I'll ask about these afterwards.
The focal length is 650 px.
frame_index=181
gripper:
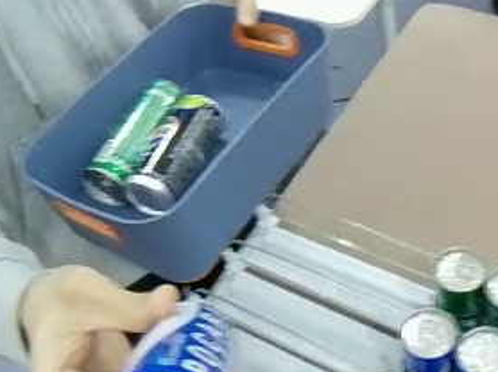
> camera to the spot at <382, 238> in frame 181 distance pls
796 mm
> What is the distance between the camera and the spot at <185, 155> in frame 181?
586 mm
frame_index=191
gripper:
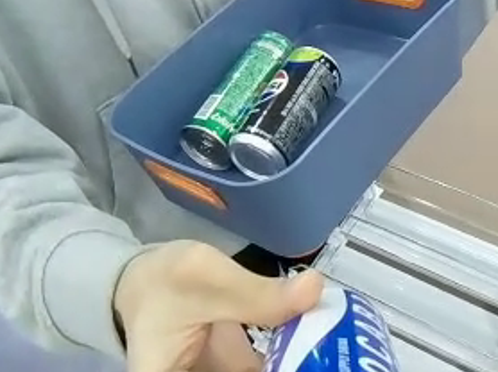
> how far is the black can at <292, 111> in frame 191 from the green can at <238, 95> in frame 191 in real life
56 mm
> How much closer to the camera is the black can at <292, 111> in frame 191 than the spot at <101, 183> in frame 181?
94 mm
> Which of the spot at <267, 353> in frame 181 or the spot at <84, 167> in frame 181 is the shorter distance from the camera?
The spot at <84, 167> in frame 181
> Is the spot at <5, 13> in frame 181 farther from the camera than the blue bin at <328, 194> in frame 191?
Yep
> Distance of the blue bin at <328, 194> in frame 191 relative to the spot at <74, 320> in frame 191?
208 mm
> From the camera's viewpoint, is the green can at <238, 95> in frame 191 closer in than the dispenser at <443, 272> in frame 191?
Yep
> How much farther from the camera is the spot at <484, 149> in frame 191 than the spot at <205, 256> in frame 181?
209 mm
